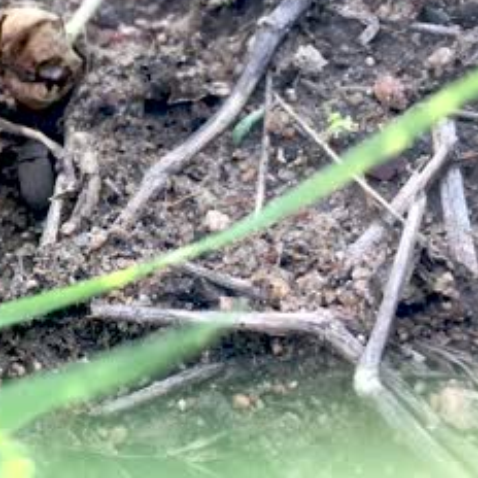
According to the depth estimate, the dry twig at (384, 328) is 191 millimetres from the camera.
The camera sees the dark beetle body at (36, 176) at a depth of 224 millimetres.
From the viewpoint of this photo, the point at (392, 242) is 202 millimetres away.
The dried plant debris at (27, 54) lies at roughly 225 millimetres from the camera.
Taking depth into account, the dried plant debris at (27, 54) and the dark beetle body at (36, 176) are 16 millimetres apart.
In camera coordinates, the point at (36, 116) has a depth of 229 millimetres.
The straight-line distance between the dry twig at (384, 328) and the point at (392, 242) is 15 millimetres.
